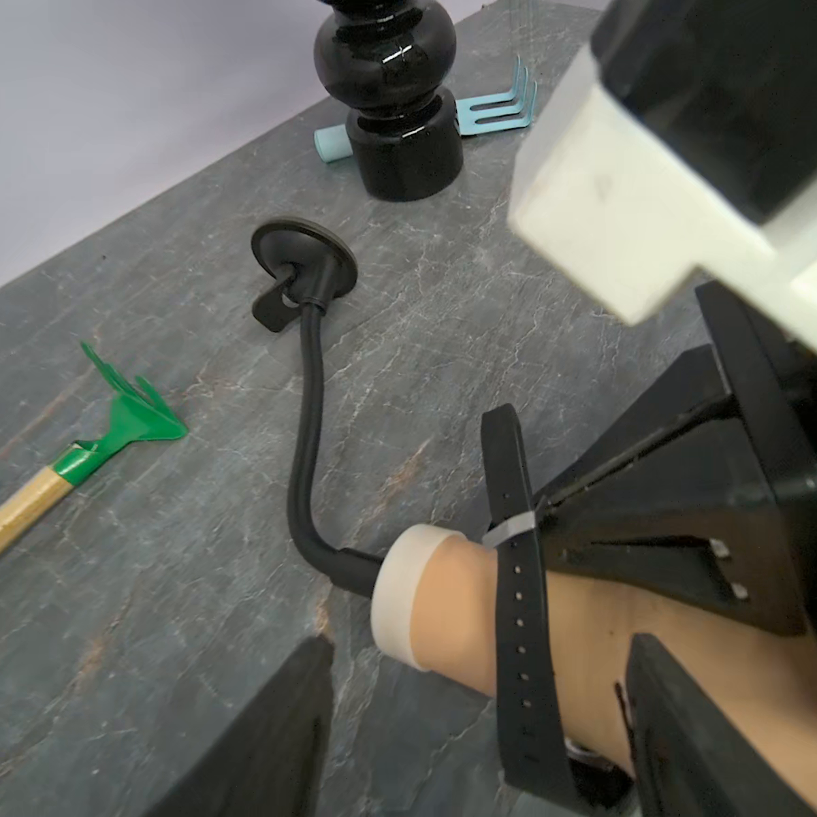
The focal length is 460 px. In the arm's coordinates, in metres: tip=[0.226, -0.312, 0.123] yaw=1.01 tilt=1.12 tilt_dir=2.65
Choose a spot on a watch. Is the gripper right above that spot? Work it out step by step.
Watch: at (521, 623)
Going straight down, the gripper lands at: (486, 686)
Gap right in the picture ~ 0.010 m
Gap up in the picture ~ 0.014 m
Picture right, in the arm's axes = (cos(yaw), sin(yaw)) = (cos(1.01), sin(1.01)) = (0.532, 0.847)
Picture up, in the arm's axes = (-sin(yaw), cos(yaw)) = (-0.847, 0.532)
Move = gap right * picture right + gap up * picture up = 0.010 * (0.532, 0.847) + 0.014 * (-0.847, 0.532) = (-0.007, 0.016) m
Target = tip + move = (0.226, -0.312) + (-0.007, 0.016) = (0.219, -0.296) m
Length of the move = sqrt((-0.007)**2 + 0.016**2) = 0.017 m
Lined up (within 0.02 m)? 0.017 < 0.02, so yes
